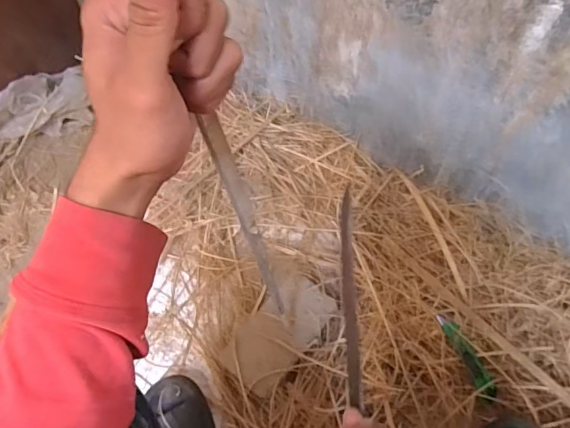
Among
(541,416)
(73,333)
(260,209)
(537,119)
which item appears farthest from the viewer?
(260,209)

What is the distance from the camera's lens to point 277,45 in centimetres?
90.0

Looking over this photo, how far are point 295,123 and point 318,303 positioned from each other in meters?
0.395

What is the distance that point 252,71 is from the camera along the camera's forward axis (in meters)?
1.014

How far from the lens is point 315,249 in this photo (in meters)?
0.947

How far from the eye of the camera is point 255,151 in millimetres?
1016

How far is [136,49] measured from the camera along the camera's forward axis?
0.206 meters

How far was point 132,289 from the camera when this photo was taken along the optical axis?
0.916ft

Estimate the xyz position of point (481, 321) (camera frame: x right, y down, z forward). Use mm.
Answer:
(326, 178, 799)

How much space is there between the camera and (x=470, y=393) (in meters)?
0.785

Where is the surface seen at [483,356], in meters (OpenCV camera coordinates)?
(0.324, 0.233, 0.783)

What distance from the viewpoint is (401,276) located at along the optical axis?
0.844 m

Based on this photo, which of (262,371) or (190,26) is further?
(262,371)

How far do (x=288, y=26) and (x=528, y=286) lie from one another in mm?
610

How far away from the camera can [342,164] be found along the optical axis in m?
1.001

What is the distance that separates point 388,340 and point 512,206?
326mm

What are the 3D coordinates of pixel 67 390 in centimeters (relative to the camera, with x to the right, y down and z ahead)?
(-11.8, 9.6, 25.8)

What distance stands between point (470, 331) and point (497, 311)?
0.213 ft

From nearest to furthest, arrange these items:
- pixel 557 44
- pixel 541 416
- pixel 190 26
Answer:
pixel 190 26 < pixel 557 44 < pixel 541 416

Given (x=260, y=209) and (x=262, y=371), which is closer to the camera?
(x=262, y=371)

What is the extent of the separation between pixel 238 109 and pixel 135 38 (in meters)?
0.827

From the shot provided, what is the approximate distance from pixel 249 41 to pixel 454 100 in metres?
0.400

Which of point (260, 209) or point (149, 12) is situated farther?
point (260, 209)
